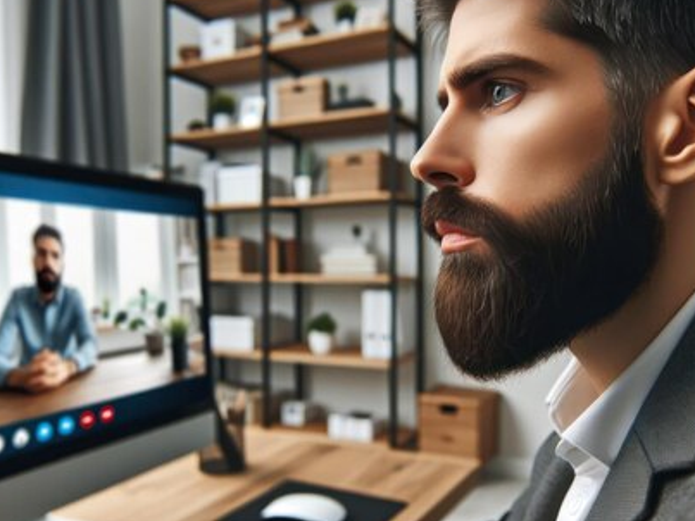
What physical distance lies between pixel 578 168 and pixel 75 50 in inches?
124

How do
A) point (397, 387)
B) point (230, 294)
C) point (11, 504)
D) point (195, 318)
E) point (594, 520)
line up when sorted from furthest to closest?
point (230, 294) > point (397, 387) > point (195, 318) > point (11, 504) > point (594, 520)

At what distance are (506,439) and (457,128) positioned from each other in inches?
96.2

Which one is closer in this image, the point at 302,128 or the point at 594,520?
the point at 594,520

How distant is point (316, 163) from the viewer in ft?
9.98

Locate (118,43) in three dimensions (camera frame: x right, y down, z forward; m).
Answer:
(-1.31, -1.25, 3.32)

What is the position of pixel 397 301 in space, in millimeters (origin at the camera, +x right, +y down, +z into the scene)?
(250, 198, 2694)

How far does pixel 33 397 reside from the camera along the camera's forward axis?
0.80 metres

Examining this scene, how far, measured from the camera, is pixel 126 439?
2.96 feet

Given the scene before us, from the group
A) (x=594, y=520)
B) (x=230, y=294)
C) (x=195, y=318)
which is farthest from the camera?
(x=230, y=294)

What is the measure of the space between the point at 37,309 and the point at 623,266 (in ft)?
2.53

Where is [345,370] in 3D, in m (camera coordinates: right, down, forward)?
(0.00, 0.61, 3.08)

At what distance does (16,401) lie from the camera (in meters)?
0.79

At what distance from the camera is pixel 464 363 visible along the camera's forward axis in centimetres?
63

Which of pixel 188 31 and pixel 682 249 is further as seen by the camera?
pixel 188 31

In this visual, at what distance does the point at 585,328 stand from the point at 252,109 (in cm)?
280

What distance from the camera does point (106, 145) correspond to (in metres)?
3.18

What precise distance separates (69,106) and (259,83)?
3.31 feet

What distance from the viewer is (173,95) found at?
3.63m

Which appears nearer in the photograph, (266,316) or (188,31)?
(266,316)

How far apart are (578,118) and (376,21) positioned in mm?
2457

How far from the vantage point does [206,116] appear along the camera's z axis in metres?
3.52

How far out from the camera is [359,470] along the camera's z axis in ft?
3.58
